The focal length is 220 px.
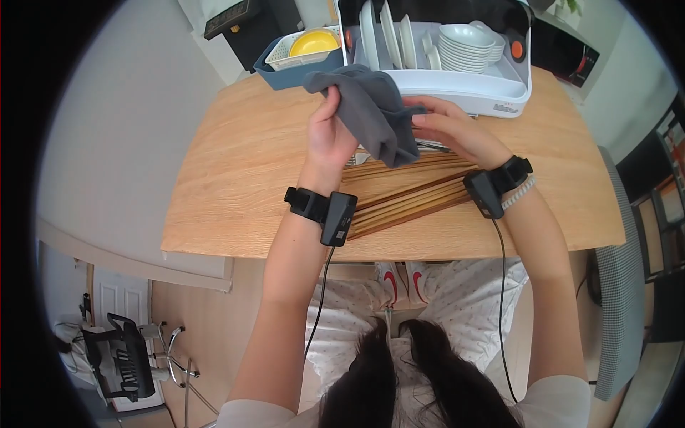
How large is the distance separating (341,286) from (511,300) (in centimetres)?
53.2

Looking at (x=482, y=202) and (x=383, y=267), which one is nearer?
(x=482, y=202)

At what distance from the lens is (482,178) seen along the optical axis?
238 mm

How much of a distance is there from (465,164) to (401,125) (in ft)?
0.46

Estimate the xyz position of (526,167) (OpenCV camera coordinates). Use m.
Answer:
(0.202, -0.081, 0.229)

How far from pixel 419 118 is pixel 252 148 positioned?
0.38 meters

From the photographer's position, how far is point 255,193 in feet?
1.23

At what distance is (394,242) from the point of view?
31.4 cm

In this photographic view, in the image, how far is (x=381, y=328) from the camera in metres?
0.51

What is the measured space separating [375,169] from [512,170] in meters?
0.21

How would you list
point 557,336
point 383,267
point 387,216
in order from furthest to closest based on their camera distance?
point 383,267
point 387,216
point 557,336

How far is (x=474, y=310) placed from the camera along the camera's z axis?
0.43 meters

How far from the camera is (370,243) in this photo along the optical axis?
31.5cm

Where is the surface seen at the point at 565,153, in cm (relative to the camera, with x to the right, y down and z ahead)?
(40.9, -16.0, 30.8)

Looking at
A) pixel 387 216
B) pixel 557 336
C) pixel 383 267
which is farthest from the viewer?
pixel 383 267

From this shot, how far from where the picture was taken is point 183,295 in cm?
123.3

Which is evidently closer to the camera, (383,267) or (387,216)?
(387,216)

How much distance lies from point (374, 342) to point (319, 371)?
0.18 metres

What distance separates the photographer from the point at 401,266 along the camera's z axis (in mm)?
869

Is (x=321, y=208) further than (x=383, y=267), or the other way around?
(x=383, y=267)

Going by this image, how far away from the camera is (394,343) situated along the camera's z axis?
1.459 feet

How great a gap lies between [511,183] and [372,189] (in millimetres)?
205

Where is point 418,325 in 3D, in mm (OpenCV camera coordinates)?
(106, 221, 464)
